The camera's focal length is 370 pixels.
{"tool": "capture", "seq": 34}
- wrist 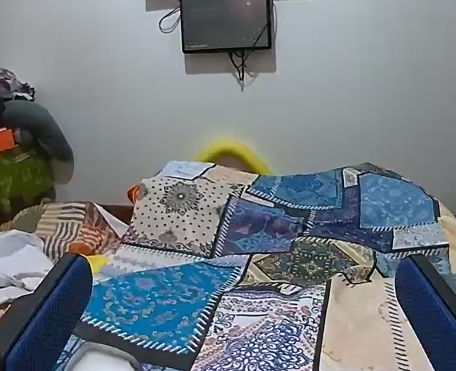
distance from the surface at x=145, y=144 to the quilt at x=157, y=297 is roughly 1.32 metres
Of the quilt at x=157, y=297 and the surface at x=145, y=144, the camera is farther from the surface at x=145, y=144.
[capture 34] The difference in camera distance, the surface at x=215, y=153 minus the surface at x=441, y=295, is 1.60 metres.
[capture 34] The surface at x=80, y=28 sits 1.62 metres from the camera.
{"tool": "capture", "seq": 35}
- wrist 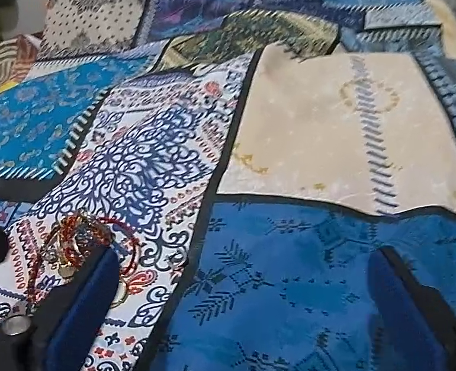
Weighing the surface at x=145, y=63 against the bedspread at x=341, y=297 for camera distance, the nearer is the bedspread at x=341, y=297.
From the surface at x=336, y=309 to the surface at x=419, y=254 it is 0.06 metres.
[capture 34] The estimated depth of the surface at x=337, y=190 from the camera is 0.96 metres.
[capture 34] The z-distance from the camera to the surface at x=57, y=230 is 1.18 metres.
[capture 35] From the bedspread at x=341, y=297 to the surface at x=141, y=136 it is 0.17 metres.
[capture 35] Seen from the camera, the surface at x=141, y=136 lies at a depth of 0.25 metres.
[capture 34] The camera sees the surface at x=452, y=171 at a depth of 1.55 metres.
